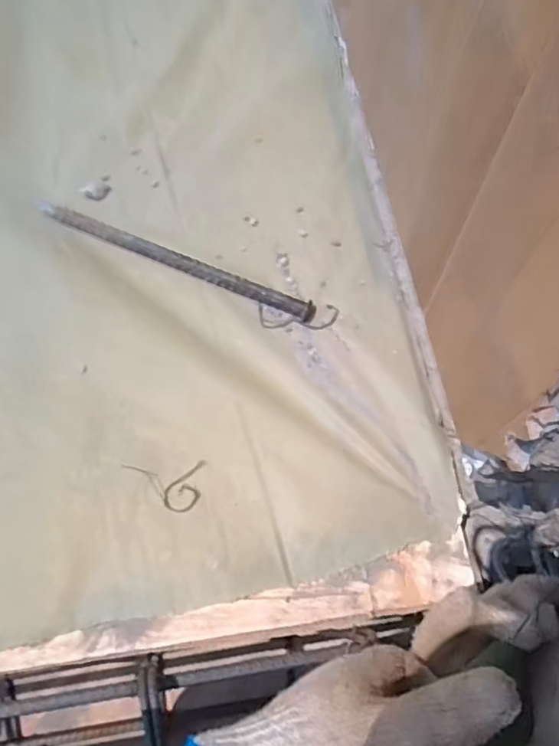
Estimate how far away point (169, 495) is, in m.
0.509
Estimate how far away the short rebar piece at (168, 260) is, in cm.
60.3
